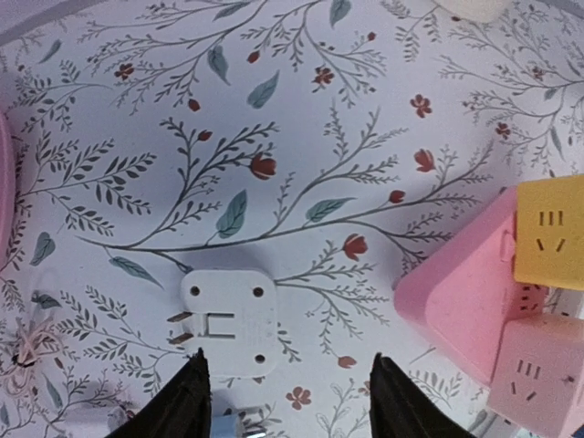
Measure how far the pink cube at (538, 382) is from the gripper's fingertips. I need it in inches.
5.4 inches.

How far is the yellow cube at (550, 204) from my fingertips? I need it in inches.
6.1 inches.

